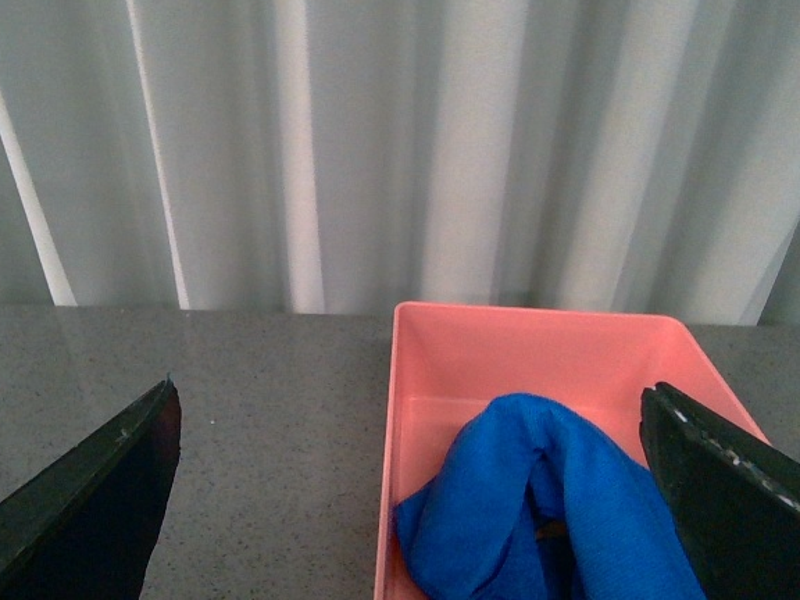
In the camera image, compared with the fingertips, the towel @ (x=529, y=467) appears lower.
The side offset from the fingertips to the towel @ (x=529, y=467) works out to 4.4 inches to the right.
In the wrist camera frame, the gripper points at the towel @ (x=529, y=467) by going down.
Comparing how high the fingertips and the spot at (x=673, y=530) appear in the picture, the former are higher.
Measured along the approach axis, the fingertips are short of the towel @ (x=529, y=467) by 7.3 inches.
